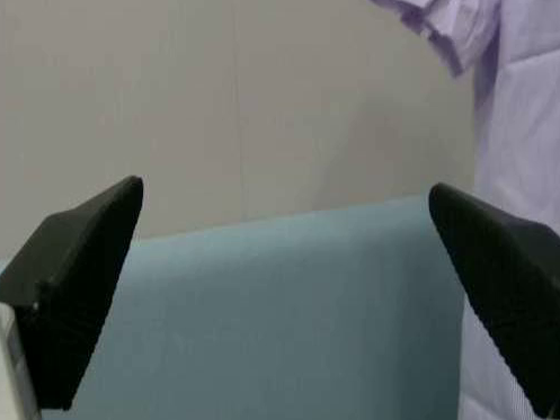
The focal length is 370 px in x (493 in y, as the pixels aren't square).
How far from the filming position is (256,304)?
0.565 m

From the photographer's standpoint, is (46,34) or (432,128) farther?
(432,128)

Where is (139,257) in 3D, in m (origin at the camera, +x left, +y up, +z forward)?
(0.206, -0.052, 0.523)

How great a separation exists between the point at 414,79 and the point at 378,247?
0.266 metres

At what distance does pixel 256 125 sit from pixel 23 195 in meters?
0.356

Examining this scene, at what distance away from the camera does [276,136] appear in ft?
2.025

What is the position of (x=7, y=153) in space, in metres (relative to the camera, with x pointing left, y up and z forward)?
(0.383, 0.059, 0.483)

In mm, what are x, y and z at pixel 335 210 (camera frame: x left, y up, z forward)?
(-93, 0, 627)

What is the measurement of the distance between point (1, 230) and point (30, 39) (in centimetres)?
20.7

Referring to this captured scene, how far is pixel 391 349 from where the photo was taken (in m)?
0.637

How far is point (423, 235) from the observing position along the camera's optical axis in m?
0.649

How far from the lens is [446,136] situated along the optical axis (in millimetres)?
737

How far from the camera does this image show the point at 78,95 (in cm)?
51.3

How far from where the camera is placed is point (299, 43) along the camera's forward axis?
632mm

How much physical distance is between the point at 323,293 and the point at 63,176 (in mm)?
419

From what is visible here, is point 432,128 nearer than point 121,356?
No

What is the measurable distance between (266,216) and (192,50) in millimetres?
235

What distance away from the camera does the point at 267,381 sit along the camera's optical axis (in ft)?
1.880

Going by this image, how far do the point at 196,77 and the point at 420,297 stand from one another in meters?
0.468

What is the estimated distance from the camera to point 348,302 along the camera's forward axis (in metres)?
0.615
